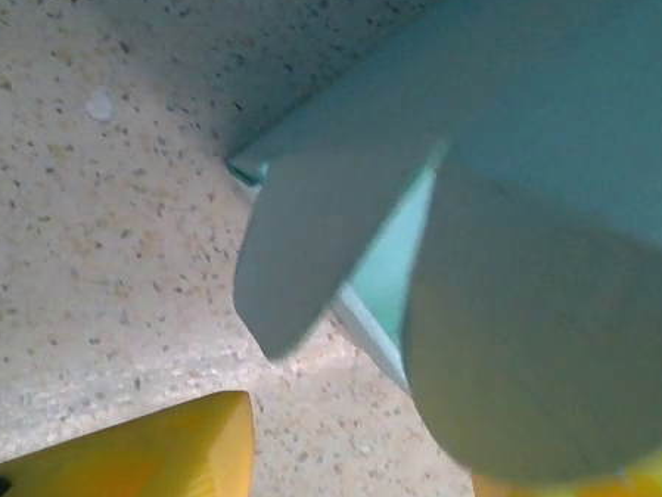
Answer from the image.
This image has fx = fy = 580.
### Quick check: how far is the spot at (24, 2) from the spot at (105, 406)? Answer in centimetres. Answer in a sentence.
Taking depth into account, the spot at (24, 2) and the spot at (105, 406) are 13.1cm apart.

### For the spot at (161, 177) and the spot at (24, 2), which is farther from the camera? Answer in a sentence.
Between the spot at (161, 177) and the spot at (24, 2), the more distant from the lens is the spot at (161, 177).

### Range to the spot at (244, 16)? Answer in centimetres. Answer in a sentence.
In camera coordinates, the spot at (244, 16) has a depth of 18.7cm.

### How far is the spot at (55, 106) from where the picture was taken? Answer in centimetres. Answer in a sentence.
The z-distance from the camera to the spot at (55, 106) is 17.2cm.

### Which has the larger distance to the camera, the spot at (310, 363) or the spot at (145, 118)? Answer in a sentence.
Between the spot at (145, 118) and the spot at (310, 363), the one that lies farther from the camera is the spot at (310, 363).

